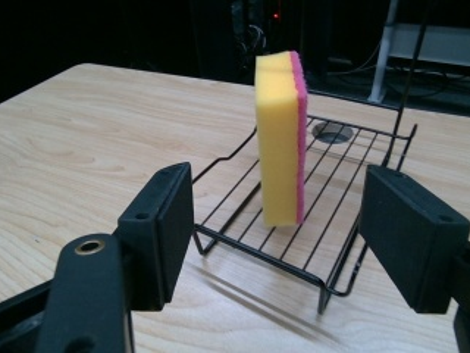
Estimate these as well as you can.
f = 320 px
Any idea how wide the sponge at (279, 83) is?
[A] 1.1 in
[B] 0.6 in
A
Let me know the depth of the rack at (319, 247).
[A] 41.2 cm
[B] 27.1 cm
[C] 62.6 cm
B
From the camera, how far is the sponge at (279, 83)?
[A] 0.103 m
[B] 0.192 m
B
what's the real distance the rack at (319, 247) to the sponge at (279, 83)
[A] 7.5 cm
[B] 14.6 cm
B
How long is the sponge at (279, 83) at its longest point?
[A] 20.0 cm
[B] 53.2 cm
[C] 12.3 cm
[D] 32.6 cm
C
